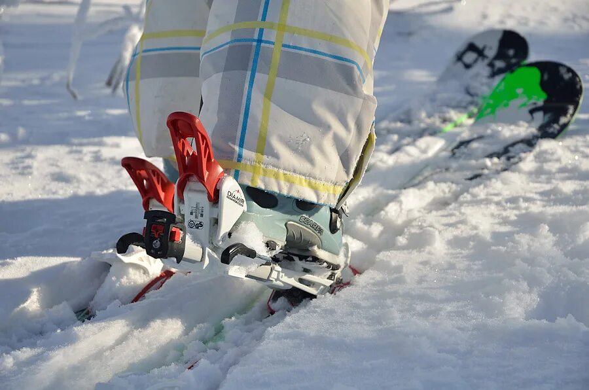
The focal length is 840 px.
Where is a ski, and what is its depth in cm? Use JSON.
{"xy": [461, 86], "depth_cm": 171.8}
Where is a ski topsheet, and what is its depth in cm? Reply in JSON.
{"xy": [514, 113], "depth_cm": 152.9}
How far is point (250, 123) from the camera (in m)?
0.78
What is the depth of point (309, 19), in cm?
78.6
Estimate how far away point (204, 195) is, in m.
0.74
